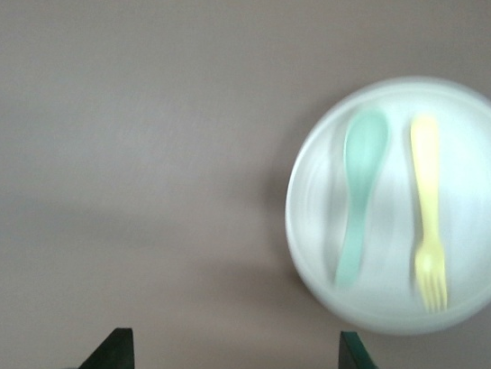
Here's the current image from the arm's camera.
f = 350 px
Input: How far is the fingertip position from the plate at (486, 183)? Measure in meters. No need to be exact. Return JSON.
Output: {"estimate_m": 0.26}
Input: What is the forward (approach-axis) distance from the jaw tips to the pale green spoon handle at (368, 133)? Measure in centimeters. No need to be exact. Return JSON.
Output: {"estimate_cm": 14}
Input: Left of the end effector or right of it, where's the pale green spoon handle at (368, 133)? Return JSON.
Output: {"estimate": "right"}
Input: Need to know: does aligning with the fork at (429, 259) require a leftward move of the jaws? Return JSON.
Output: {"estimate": false}
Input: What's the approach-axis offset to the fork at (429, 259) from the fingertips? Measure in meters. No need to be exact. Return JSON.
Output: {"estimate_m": 0.14}
